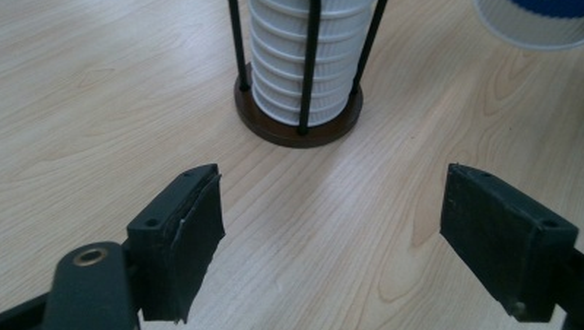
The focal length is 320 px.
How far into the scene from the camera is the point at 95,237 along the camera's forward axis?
0.648 ft

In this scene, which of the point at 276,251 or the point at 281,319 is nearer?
the point at 281,319

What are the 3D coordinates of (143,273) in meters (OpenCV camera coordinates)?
(-0.032, 0.023, 0.068)

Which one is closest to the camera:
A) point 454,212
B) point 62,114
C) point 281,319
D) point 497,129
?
point 454,212

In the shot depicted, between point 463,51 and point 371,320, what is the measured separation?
0.293 meters

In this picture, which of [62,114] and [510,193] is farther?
[62,114]

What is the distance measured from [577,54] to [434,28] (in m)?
0.160

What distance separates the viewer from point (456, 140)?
261 millimetres

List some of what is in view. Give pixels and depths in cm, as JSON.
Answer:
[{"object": "round dark brown stand", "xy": [300, 132], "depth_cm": 23.7}]

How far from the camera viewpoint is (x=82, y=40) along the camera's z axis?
299 millimetres

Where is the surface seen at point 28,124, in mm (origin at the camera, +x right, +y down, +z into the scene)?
(-199, -30, 241)

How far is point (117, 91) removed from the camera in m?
0.267

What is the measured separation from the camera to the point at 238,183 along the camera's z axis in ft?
0.739

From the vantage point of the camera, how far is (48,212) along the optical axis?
0.204 meters

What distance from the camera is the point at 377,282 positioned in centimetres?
19.3

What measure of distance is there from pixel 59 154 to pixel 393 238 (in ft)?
0.796

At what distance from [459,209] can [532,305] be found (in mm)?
29

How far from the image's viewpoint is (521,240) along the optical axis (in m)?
0.066
